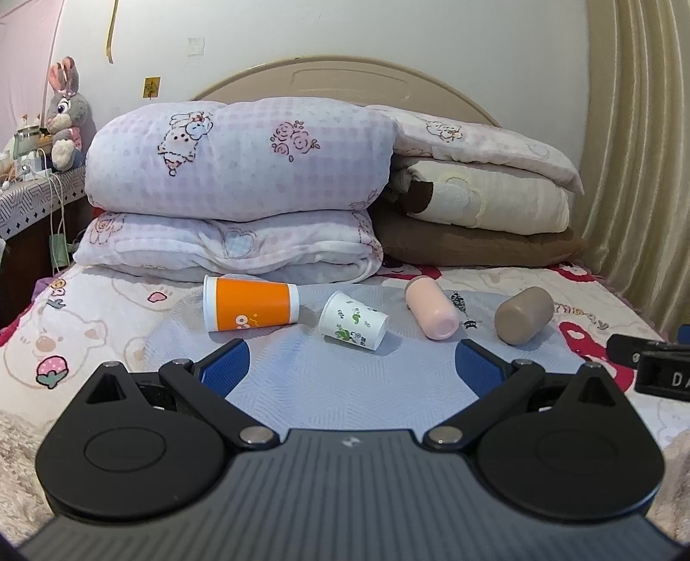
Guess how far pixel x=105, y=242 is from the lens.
roughly 0.498 meters

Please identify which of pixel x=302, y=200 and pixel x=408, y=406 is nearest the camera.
pixel x=408, y=406

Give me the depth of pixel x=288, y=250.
roughly 0.575 meters

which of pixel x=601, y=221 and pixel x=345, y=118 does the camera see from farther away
pixel x=601, y=221

